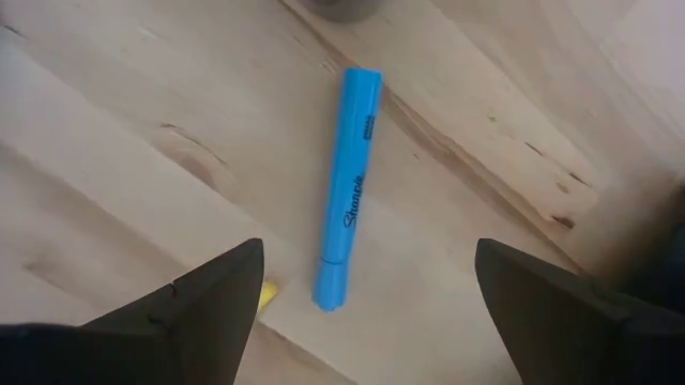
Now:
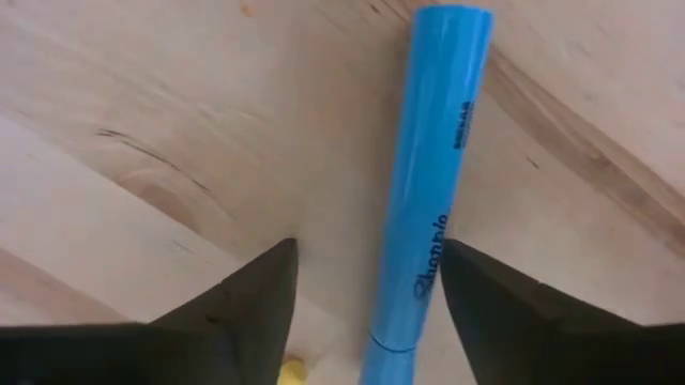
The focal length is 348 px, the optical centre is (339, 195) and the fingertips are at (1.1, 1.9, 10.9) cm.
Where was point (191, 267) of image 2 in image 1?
[212, 215]
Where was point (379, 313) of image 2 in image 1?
[323, 240]
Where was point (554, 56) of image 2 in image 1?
[422, 97]
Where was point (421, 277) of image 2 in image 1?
[347, 213]
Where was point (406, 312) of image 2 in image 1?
[339, 237]
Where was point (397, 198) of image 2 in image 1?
[335, 167]
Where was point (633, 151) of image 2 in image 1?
[466, 148]
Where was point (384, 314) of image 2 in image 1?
[326, 239]
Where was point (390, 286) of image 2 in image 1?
[329, 220]
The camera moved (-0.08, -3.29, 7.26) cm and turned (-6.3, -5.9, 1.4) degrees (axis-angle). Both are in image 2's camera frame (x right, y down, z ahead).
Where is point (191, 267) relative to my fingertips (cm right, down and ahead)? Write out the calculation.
Same point in image 1: (212, 215)
Lens distortion: small
Without the rotation = (212, 215) rotated by (6.3, 5.9, -1.4) degrees = (251, 179)
Shift in y = 179 − 267 = -88 px
Pixels from centre = 179 − 195 = -16 px
Depth = (focal length × move down − pixels from centre × move ahead) ÷ shift = (348 × (-3.29) − (-16) × 7.26) ÷ (-88) = (-1144.92 − (-116.16)) ÷ (-88) = -1028.76 ÷ (-88) = 11.7 cm
Right of the camera = (x − centre x) × depth ÷ focal length = (191 − 339) × 11.7 ÷ 348 = -5.0 cm
Down from the camera = (y − centre y) × depth ÷ focal length = (267 − 195) × 11.7 ÷ 348 = 2.4 cm
From the fingertips = (right, down, depth) − fingertips = (-5.0, 2.4, 11.7) − (1.1, 1.9, 10.9) = (-6.1, 0.5, 0.8) cm
Between the fingers? no
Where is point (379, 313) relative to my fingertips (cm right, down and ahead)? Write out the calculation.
Same point in image 1: (323, 240)
Lens distortion: small
Without the rotation = (323, 240) rotated by (6.3, 5.9, -1.4) degrees = (360, 201)
Shift in y = 201 − 313 = -112 px
Pixels from centre = 201 − 195 = 6 px
Depth = (focal length × move down − pixels from centre × move ahead) ÷ shift = (348 × (-3.29) − 6 × 7.26) ÷ (-112) = (-1144.92 − 43.56) ÷ (-112) = -1188.48 ÷ (-112) = 10.6 cm
Right of the camera = (x − centre x) × depth ÷ focal length = (379 − 339) × 10.6 ÷ 348 = 1.2 cm
Down from the camera = (y − centre y) × depth ÷ focal length = (313 − 195) × 10.6 ÷ 348 = 3.6 cm
From the fingertips = (right, down, depth) − fingertips = (1.2, 3.6, 10.6) − (1.1, 1.9, 10.9) = (0.1, 1.7, -0.3) cm
Between the fingers? maybe
